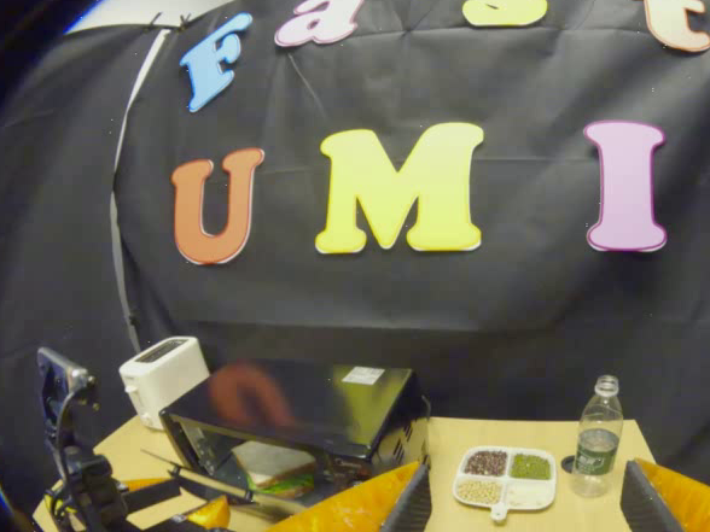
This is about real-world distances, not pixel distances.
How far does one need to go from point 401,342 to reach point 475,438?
27.4 centimetres

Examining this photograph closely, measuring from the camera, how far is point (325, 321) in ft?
2.791

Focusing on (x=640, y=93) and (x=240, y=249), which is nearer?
(x=640, y=93)

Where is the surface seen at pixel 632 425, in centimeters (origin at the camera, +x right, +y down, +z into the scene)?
(48.5, 33.2, 51.5)

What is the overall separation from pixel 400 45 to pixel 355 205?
0.429m

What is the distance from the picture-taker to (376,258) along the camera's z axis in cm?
79.3

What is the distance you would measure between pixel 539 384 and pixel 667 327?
296 millimetres

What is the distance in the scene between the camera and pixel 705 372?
51.4 cm

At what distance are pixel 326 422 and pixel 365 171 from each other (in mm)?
568

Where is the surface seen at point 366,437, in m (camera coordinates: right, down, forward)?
(0.000, 0.204, 0.382)

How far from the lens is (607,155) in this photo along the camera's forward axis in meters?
0.578

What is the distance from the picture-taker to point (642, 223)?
56.0 centimetres

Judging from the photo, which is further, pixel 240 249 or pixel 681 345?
pixel 240 249

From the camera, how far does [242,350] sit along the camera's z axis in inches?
37.92

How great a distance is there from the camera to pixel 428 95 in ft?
2.390

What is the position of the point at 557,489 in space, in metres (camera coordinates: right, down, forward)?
(0.260, 0.364, 0.410)

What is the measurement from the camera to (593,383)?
0.629 meters

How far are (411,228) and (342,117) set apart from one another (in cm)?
33.2

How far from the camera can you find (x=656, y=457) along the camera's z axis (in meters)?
0.572

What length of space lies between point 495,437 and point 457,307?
292 millimetres

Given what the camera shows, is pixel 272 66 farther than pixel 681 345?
Yes
